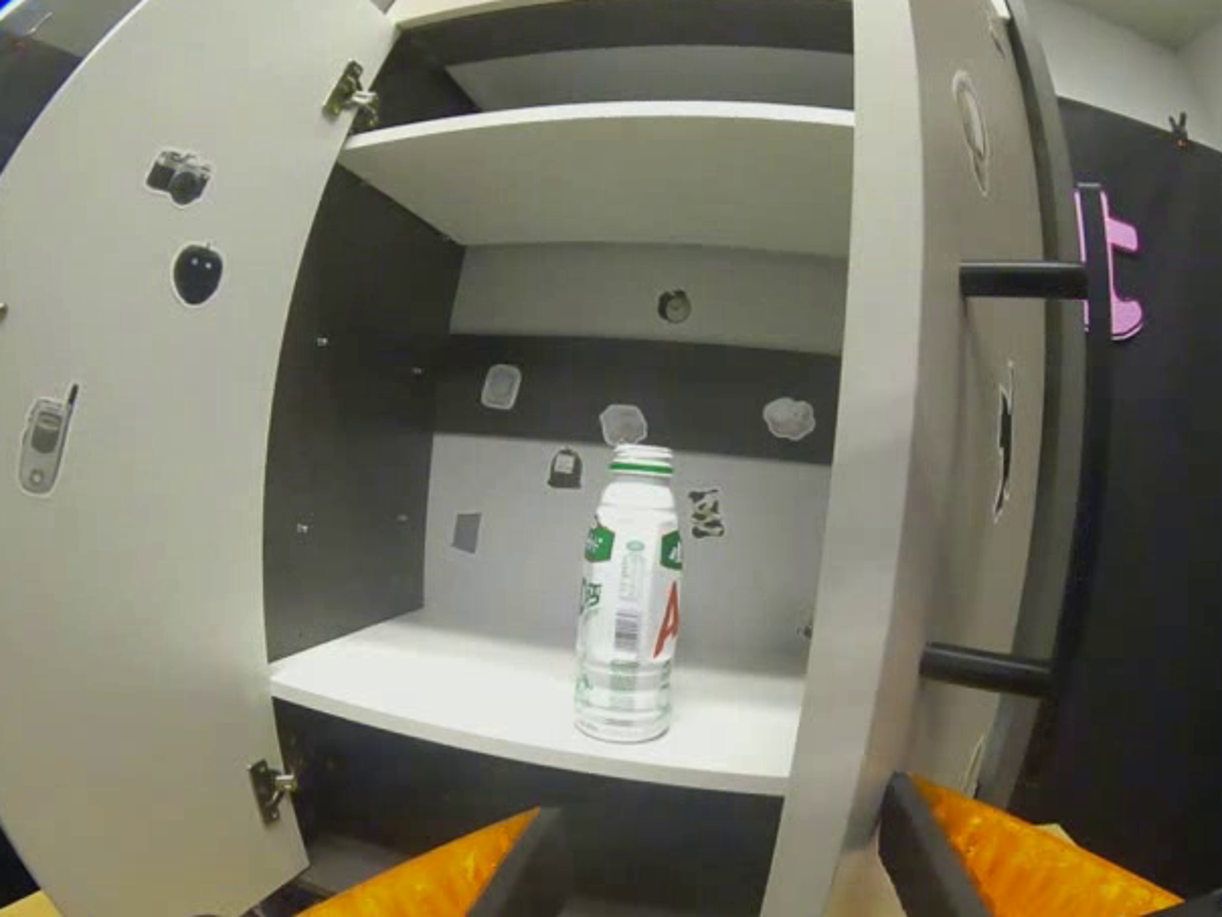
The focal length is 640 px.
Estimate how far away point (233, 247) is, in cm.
28.5
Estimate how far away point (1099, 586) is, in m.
0.810
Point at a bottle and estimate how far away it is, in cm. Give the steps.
Pixel: (634, 539)
Endpoints: (579, 590), (678, 595)
Size in pixels = √((678 - 579)² + (595 - 590)²) = 99 px
Physical size ≈ 6.2 cm
Depth = focal length · physical size / size in pixels = 640 · 6.2 / 99 = 40.1 cm
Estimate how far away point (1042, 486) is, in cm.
31.4
